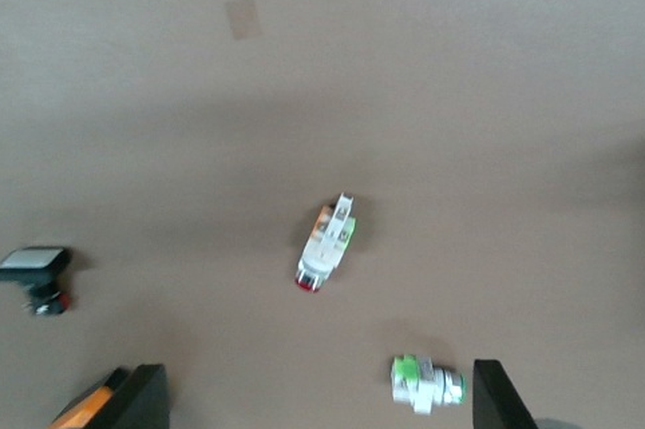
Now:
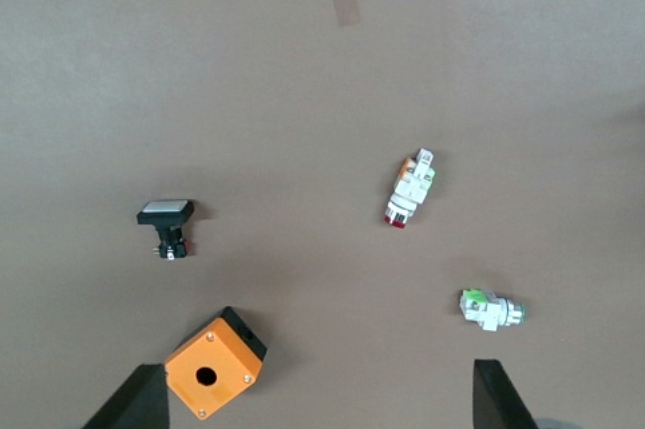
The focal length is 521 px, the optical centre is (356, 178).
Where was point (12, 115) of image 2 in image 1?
out of view
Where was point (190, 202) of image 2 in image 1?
[65, 250]
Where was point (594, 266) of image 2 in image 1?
[554, 334]
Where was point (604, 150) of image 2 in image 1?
[571, 199]
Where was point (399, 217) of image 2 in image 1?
[308, 280]
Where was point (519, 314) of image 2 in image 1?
[459, 391]
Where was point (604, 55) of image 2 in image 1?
[575, 81]
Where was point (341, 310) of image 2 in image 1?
[252, 375]
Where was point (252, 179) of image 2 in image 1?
[137, 225]
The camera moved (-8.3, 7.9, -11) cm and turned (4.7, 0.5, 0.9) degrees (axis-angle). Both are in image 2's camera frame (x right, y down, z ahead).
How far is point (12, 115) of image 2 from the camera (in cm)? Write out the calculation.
Match in image 1: out of view, so can't triangulate
Depth by eye ~ 54.7 cm
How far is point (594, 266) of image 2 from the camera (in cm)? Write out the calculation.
Match in image 1: (554, 334)
Lens distortion: small
Corrected for the turn = (554, 334) rotated by (-4.7, -0.5, -0.9) degrees = (557, 378)
Parallax in y = 378 - 266 = 112 px
Pixels from centre = 378 - 178 = 200 px
Depth = (focal length * move down - pixels from centre * move ahead) / parallax = (521 * 7.9 - 200 * (-11)) / 112 = (4115.9 - (-2200)) / 112 = 6315.9 / 112 = 56.4 cm
